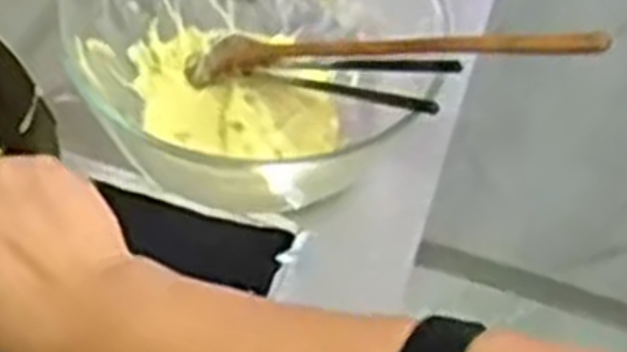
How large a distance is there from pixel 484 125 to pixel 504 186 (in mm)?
104

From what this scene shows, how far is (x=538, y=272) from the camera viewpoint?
1.606 m

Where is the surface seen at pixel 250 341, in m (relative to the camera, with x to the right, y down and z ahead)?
(-0.022, 0.058, 0.403)

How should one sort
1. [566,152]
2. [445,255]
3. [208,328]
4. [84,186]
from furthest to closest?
[445,255] > [566,152] > [84,186] > [208,328]

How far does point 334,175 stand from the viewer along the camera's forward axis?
782 millimetres

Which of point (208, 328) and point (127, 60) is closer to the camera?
point (208, 328)

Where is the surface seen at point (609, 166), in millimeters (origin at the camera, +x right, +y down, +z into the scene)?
(362, -11, 1447)

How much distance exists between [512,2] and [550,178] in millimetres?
289

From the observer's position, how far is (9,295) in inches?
16.88

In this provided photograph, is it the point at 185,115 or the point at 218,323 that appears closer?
the point at 218,323

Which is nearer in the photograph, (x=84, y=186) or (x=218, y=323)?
(x=218, y=323)

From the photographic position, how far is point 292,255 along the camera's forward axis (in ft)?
2.616

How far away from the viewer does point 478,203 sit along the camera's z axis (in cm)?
154.2

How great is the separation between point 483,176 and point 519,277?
0.193 meters

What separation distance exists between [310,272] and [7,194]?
0.377m

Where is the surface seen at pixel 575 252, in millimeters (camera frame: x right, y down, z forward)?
(346, 101, 1564)

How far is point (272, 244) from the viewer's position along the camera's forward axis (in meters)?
0.798

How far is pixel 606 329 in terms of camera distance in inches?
67.27

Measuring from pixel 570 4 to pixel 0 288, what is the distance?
0.955 m

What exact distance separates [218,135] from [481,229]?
0.790 metres

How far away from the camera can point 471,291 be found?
163.6cm

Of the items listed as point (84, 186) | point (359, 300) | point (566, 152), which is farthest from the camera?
point (566, 152)

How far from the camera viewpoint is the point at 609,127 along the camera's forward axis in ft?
4.587
